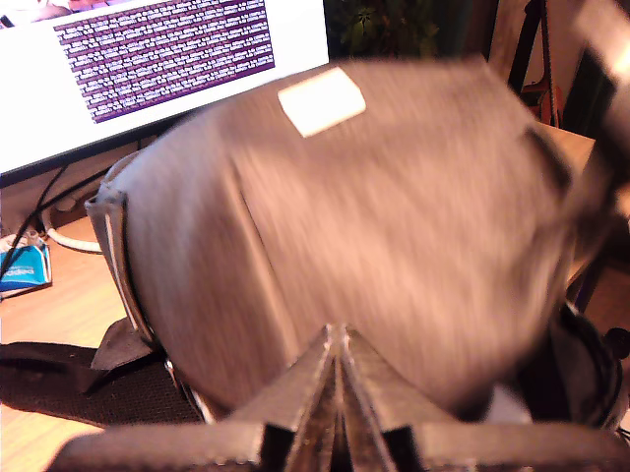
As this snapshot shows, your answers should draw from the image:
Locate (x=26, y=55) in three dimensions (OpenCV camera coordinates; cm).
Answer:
(-31.8, -20.0, 47.8)

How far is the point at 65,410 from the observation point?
0.408m

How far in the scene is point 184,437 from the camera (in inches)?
2.25

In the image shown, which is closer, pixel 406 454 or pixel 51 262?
pixel 406 454

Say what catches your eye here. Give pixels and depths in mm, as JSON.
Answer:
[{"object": "monitor", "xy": [149, 59], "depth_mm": 558}]

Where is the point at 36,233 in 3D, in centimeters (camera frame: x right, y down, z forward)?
(-38.7, -1.1, 60.8)

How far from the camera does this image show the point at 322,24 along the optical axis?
69.3 centimetres

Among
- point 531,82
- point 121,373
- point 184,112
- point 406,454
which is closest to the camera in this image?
point 406,454

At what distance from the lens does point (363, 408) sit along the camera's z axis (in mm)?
91

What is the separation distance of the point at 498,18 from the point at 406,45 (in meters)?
1.292

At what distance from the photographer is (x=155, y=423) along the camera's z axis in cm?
39.4

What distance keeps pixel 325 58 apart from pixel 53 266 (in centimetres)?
50.5

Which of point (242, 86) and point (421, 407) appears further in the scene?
point (242, 86)

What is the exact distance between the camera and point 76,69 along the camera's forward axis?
20.24 inches

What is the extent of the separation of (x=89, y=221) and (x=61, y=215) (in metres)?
0.050

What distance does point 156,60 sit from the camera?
56.4 centimetres

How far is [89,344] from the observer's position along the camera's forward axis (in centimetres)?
47.2

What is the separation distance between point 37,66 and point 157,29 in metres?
0.142
